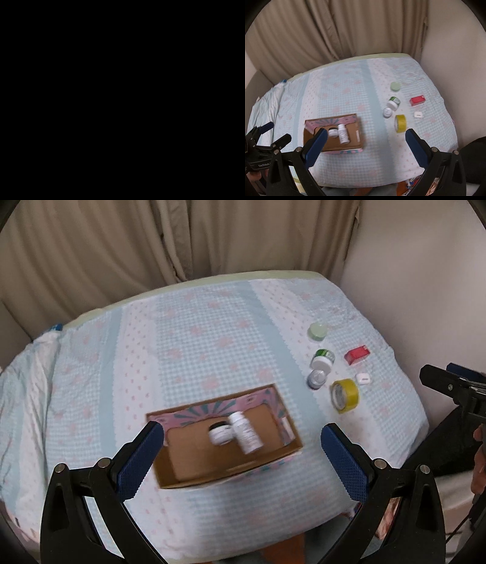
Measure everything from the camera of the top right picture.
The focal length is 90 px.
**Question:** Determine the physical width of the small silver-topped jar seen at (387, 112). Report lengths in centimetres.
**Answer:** 5.4 centimetres

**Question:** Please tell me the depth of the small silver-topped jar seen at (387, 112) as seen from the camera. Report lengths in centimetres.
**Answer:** 50.2 centimetres

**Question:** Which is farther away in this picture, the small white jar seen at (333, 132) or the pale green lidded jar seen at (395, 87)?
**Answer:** the pale green lidded jar

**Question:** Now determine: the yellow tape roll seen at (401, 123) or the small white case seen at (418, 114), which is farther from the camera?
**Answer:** the small white case

